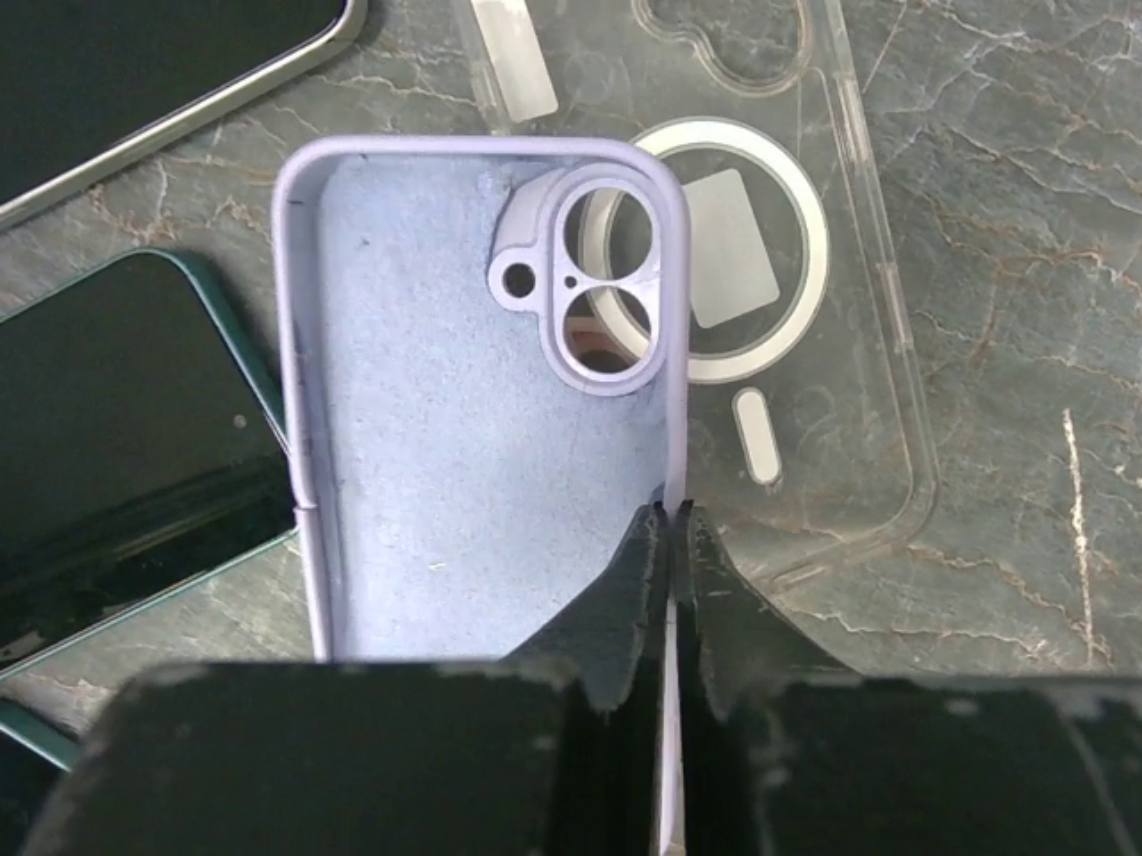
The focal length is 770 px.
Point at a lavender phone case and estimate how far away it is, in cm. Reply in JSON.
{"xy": [479, 471], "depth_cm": 16.0}
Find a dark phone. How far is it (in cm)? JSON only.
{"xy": [100, 459], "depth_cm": 17.4}
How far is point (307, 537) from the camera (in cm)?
15.9
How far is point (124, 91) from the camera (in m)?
0.16
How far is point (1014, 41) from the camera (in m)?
0.17
